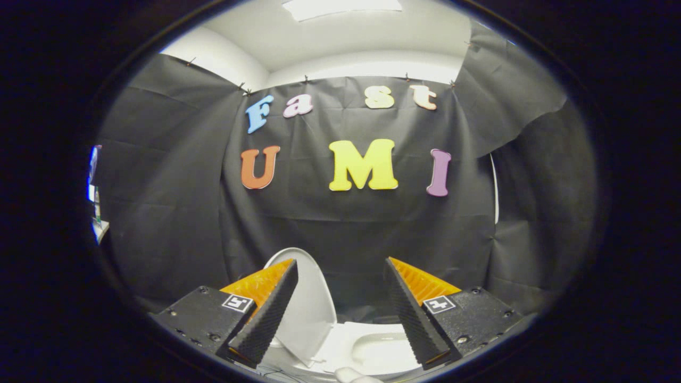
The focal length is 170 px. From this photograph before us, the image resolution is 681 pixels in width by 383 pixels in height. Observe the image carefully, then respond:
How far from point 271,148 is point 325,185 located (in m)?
0.502

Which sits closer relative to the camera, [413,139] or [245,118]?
[413,139]

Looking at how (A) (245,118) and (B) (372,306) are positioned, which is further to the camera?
(A) (245,118)

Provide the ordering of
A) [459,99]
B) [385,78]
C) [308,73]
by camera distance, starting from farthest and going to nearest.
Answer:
[308,73]
[385,78]
[459,99]

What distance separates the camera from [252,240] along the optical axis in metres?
1.049

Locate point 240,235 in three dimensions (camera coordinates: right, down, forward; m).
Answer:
(-0.792, 0.361, 1.079)

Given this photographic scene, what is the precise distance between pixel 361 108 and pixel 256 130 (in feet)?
2.667

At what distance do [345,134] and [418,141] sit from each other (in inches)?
17.77

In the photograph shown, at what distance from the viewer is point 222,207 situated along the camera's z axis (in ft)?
3.433

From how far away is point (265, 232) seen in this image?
3.518 feet

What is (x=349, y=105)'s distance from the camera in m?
1.023

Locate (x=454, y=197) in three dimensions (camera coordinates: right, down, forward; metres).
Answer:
(0.646, 0.023, 0.871)

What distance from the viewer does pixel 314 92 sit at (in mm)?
1076

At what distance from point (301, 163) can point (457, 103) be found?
3.946 feet

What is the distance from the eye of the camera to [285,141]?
1.076m

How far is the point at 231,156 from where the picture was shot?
105.9 cm

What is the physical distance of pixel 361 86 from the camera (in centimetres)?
101.7
